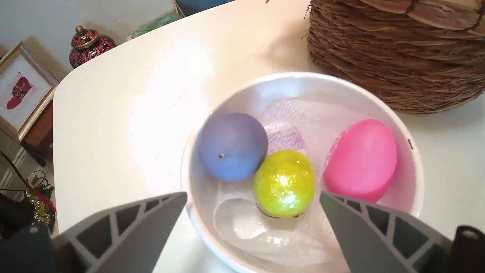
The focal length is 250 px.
Camera-to-wicker basket range in metres?

0.161 m

need width of the glittery yellow-green egg at (284, 184)
Measure in metres.

0.035 m

The glittery yellow-green egg at (284, 184) is how far from the camera in metres?

0.132 m

I need to know which is nearer the camera, the purple egg at (232, 151) or the white bowl.

the white bowl

What distance is the pink egg at (360, 159) from the camera at in metres?

0.137 m

Roughly how far is the purple egg at (232, 151) from the glittery yellow-green egg at (284, 184) in the actual scene in metres?

0.034 m

